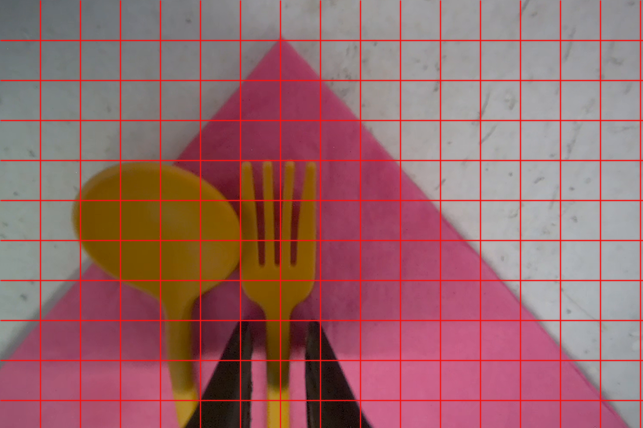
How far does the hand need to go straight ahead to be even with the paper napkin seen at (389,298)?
0.2 inches
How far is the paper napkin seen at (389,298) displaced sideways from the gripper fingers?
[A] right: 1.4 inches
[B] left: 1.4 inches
A
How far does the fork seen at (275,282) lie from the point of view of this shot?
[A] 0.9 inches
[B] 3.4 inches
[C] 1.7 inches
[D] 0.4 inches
B
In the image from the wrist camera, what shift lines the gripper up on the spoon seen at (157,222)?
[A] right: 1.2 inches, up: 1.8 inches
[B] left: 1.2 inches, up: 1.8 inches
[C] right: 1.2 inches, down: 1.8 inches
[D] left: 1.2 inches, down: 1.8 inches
B
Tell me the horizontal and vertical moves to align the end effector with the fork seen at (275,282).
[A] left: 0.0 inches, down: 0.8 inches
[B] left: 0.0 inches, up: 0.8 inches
B
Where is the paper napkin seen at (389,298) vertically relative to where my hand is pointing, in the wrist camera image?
up: 0.5 inches
